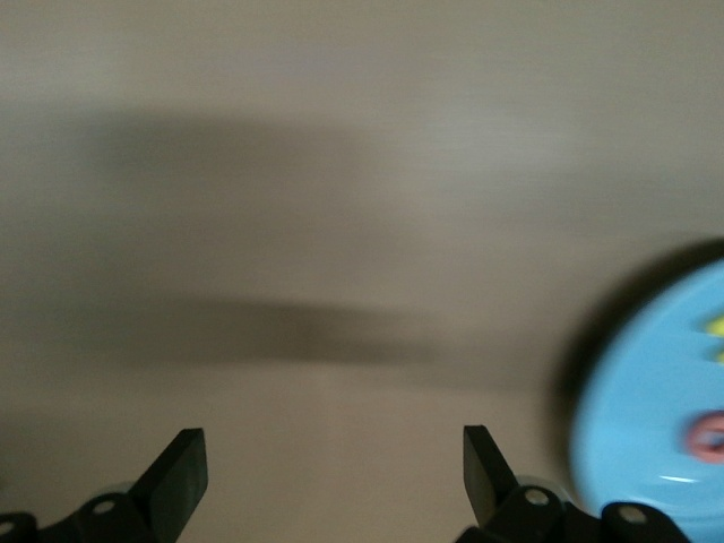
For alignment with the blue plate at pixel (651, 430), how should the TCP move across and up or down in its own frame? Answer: 18.4 cm right; 4.6 cm down
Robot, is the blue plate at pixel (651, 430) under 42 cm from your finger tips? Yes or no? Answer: Yes
